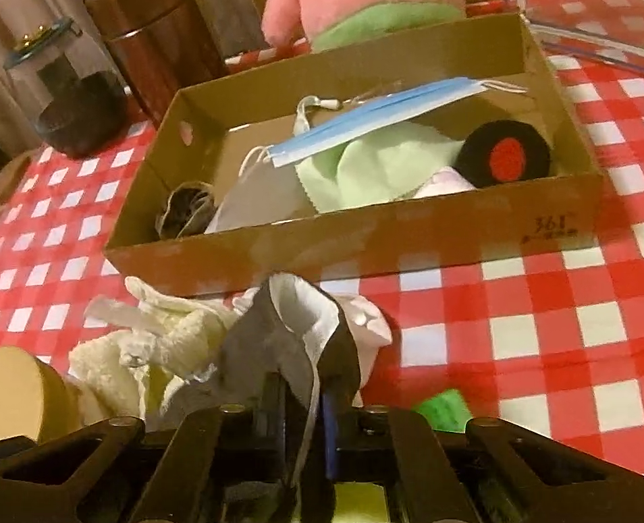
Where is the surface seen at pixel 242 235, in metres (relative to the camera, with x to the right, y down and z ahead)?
(-0.049, -0.016, 0.313)

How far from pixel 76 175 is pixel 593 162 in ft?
1.81

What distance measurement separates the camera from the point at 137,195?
1.270 ft

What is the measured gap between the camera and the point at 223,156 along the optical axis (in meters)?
0.48

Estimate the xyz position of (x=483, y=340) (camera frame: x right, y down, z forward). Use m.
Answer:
(0.094, 0.046, 0.283)

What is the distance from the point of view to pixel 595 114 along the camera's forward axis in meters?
0.36

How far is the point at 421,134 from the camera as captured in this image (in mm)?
383

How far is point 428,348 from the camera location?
0.958ft

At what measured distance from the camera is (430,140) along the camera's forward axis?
1.232 ft

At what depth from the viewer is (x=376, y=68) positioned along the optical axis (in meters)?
0.44

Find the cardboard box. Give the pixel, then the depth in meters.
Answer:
(370, 244), 0.312 meters

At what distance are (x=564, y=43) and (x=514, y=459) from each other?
18.06 inches

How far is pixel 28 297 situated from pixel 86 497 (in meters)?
0.47

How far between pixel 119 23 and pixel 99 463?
49.1 centimetres

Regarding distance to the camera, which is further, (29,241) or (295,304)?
(29,241)

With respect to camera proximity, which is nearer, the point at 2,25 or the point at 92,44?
the point at 92,44

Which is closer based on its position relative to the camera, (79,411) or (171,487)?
(171,487)

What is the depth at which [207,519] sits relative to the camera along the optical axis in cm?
6.5

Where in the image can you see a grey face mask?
[286,339]
